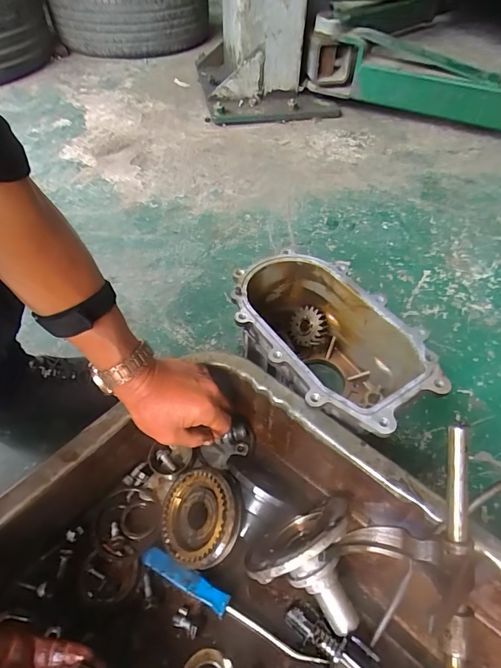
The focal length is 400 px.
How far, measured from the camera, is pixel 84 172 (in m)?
0.905

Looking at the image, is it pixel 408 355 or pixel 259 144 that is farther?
pixel 259 144

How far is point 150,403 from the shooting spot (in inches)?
15.68

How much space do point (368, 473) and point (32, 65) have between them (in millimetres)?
1532

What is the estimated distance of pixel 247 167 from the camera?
36.45 inches

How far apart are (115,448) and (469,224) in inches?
29.89

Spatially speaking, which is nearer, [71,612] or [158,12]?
[71,612]

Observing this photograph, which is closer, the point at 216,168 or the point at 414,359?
the point at 414,359

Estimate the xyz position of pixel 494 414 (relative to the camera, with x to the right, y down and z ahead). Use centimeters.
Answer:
(32.2, 10.6, 53.3)

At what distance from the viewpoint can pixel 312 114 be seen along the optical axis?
105.5cm

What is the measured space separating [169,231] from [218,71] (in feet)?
2.131

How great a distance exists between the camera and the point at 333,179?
0.898 meters

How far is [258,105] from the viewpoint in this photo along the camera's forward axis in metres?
1.059

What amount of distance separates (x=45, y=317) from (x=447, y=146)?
1.030 metres

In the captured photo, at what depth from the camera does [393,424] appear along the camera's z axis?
38.7 centimetres

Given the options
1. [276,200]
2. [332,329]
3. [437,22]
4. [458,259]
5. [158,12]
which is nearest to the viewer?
[332,329]

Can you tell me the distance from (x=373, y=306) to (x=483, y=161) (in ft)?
2.410

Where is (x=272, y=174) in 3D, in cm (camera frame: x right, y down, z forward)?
(5.0, -36.1, 91.1)

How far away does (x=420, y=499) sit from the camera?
366 mm

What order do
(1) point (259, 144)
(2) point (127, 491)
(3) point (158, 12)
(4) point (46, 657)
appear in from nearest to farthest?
(4) point (46, 657) → (2) point (127, 491) → (1) point (259, 144) → (3) point (158, 12)

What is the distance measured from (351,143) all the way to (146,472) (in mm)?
913

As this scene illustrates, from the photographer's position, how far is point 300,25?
0.906m

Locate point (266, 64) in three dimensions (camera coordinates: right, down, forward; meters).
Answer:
(0.041, -0.681, 1.019)
